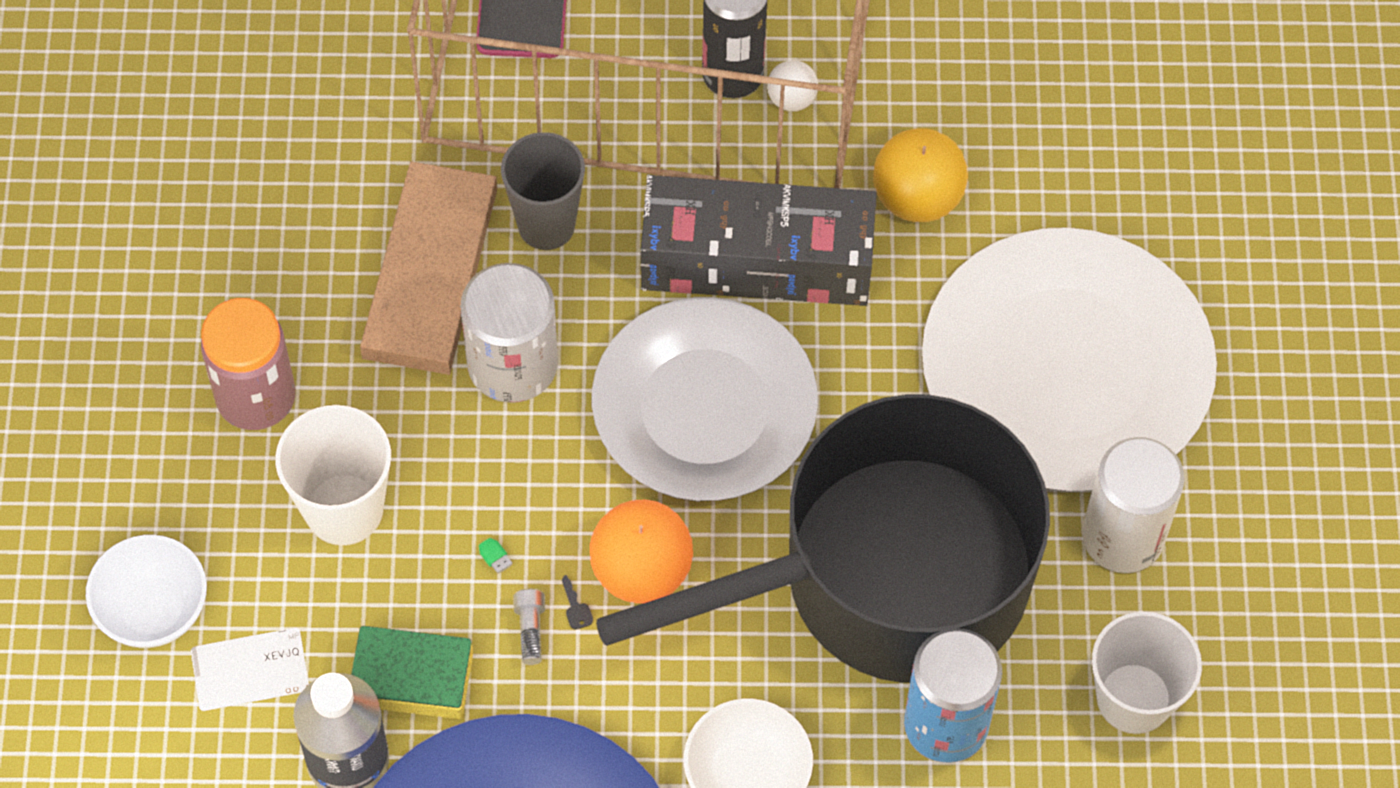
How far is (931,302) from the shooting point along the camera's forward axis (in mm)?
2810

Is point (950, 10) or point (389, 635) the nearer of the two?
point (389, 635)

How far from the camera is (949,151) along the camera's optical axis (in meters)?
2.796

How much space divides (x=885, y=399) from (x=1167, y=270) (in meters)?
0.312

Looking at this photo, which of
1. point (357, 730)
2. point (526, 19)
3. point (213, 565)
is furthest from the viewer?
point (526, 19)

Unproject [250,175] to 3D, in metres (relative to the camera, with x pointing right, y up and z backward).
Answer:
(-0.378, 0.184, -2.856)

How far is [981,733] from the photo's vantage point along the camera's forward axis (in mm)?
2597

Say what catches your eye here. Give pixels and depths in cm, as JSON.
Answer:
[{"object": "ball", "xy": [793, 94], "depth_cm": 285.6}, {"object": "jar", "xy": [247, 364], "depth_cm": 264.8}]

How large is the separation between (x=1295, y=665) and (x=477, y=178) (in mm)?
780

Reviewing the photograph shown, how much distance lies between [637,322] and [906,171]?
253mm

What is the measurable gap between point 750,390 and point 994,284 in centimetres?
22.4

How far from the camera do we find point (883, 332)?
279.7 cm

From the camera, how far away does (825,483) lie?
8.906 feet

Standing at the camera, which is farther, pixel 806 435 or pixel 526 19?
pixel 526 19

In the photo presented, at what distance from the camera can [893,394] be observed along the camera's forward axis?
9.095 ft

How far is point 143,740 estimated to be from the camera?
2.635 meters

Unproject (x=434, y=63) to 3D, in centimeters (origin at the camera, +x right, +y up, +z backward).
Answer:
(-22.4, 27.8, -285.8)

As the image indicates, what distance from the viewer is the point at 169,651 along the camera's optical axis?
266.8cm
